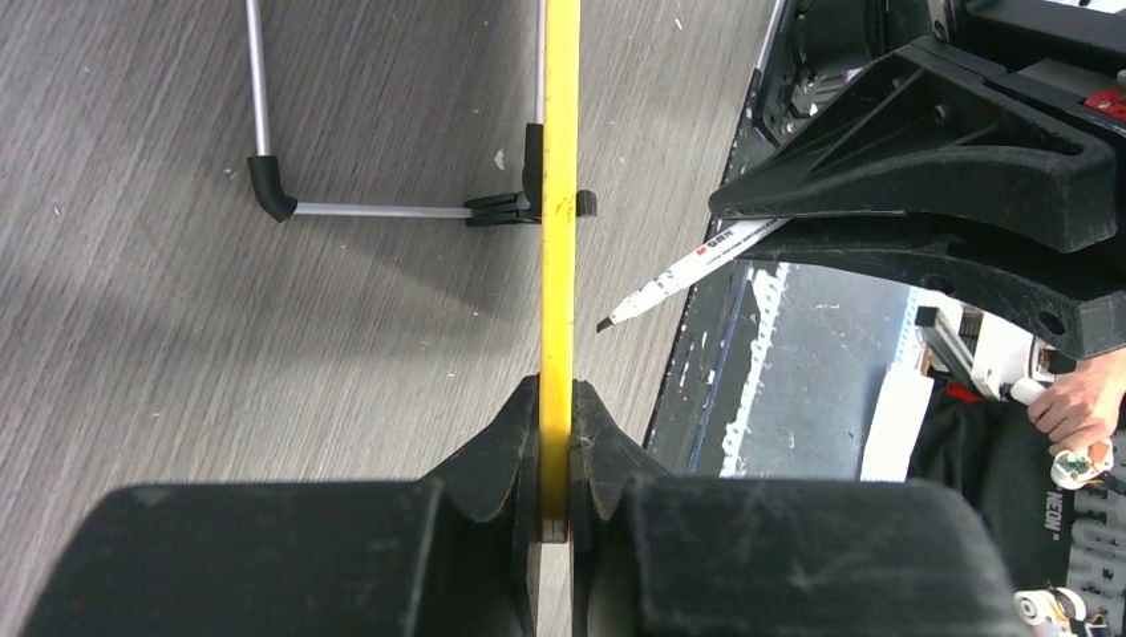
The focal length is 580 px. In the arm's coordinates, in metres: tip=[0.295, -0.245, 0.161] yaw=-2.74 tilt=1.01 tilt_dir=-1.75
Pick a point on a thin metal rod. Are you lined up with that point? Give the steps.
Thin metal rod: pixel (259, 113)
Where the gripper would land if lowered straight down: (342, 339)
Gap right in the picture ≈ -0.032 m
Gap up in the picture ≈ 0.094 m
Picture right, in the arm's axes = (cos(yaw), sin(yaw)) = (cos(-2.74), sin(-2.74)) = (-0.920, -0.391)
Picture up, in the arm's axes = (-sin(yaw), cos(yaw)) = (0.391, -0.920)
Move = gap right × picture right + gap up × picture up = -0.032 × (-0.920, -0.391) + 0.094 × (0.391, -0.920) = (0.066, -0.074) m
Target = tip + move = (0.295, -0.245) + (0.066, -0.074) = (0.361, -0.319) m
Distance to move = √(0.066² + (-0.074)²) = 0.099 m
Lined up (within 0.02 m)? 0.099 ≥ 0.02, so no
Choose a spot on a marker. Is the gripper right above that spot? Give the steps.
Marker: pixel (744, 232)
Where the gripper would land if lowered straight down: (342, 339)
Gap right in the picture ≈ 0.095 m
Gap up in the picture ≈ 0.044 m
Picture right, in the arm's axes = (cos(yaw), sin(yaw)) = (cos(-2.74), sin(-2.74)) = (-0.920, -0.391)
Picture up, in the arm's axes = (-sin(yaw), cos(yaw)) = (0.391, -0.920)
Move = gap right × picture right + gap up × picture up = 0.095 × (-0.920, -0.391) + 0.044 × (0.391, -0.920) = (-0.070, -0.078) m
Target = tip + move = (0.295, -0.245) + (-0.070, -0.078) = (0.225, -0.323) m
Distance to move = √((-0.070)² + (-0.078)²) = 0.105 m
Lined up (within 0.02 m)? 0.105 ≥ 0.02, so no
